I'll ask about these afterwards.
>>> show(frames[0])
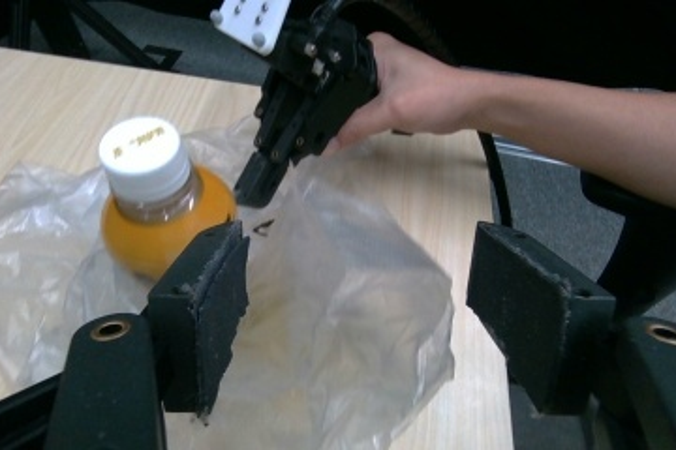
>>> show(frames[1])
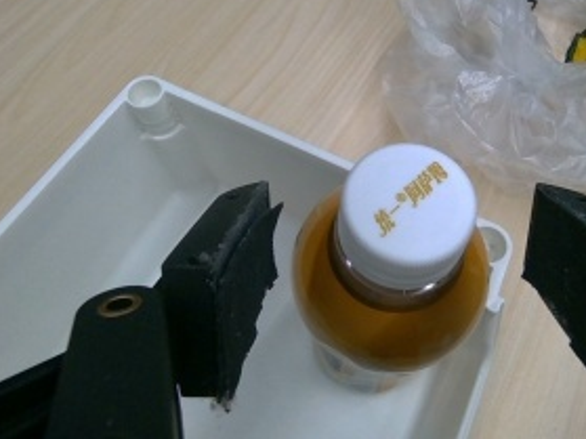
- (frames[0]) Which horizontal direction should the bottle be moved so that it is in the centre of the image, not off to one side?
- Right
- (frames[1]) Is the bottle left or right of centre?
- Right
